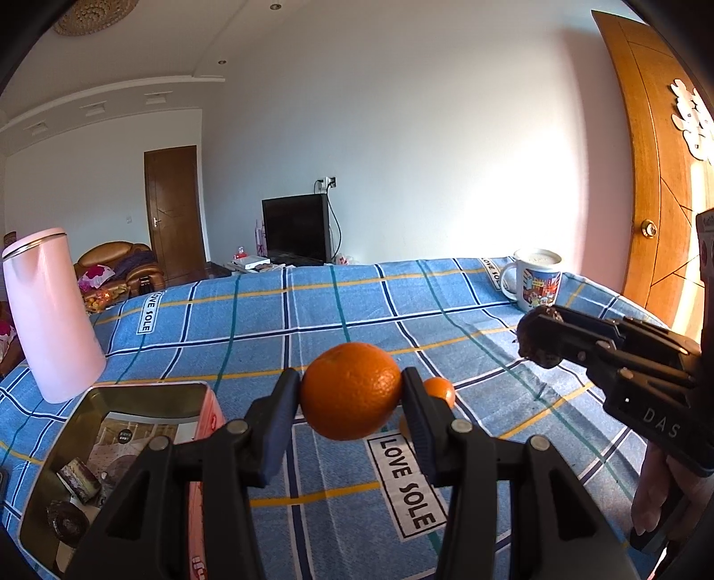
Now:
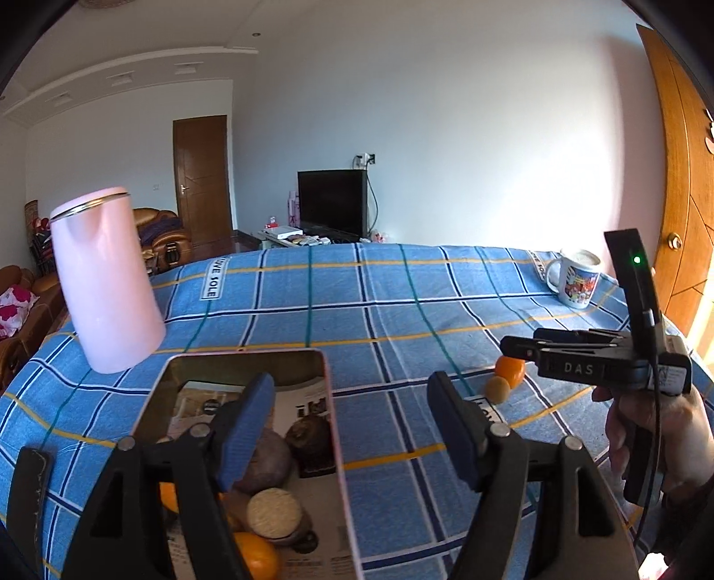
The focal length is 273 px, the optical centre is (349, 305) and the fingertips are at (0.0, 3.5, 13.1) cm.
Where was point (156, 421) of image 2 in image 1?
[78, 448]
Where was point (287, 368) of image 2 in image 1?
[188, 400]
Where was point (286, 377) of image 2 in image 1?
[188, 409]
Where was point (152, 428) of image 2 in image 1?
[74, 454]
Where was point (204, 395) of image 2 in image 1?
[120, 425]
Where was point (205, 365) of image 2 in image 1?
[121, 397]
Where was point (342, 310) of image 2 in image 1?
[263, 340]
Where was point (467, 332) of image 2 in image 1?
[396, 355]
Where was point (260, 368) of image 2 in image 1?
[164, 400]
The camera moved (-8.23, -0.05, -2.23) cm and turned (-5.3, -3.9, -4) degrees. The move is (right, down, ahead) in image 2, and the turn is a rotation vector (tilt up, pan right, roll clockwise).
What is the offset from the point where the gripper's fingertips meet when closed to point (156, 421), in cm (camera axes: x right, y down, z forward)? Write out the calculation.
In image 1: (78, 448)
Lens distortion: too large to triangulate
Depth by eye ~ 16.7 cm
Right of the camera ~ -15.8 cm
Down from the camera ~ 9.5 cm
From the fingertips = (right, down, depth) - fingertips = (-15.8, 9.5, 16.7) - (0.0, 3.5, 13.1) = (-15.8, 6.0, 3.6) cm
Between the fingers? no
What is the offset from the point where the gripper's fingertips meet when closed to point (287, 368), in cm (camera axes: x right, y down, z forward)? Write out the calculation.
In image 1: (188, 400)
Lens distortion: too large to triangulate
Depth by eye ~ 23.7 cm
Right of the camera ~ -5.6 cm
Down from the camera ~ 5.7 cm
From the fingertips = (right, down, depth) - fingertips = (-5.6, 5.7, 23.7) - (0.0, 3.5, 13.1) = (-5.6, 2.2, 10.6) cm
Between the fingers? no
